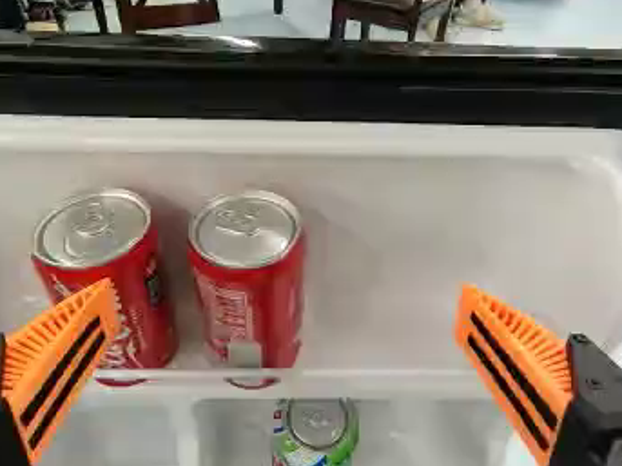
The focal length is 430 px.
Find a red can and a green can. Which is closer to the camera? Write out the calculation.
Red can: at (247, 242), depth ≈ 19.8 cm
Green can: at (316, 432), depth ≈ 30.9 cm
Compare the depths: 19.8 < 30.9
Closer: red can
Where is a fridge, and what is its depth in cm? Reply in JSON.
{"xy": [437, 165], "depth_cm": 21.5}
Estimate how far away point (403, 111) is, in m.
0.20
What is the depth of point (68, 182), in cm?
22.1
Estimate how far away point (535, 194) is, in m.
0.22
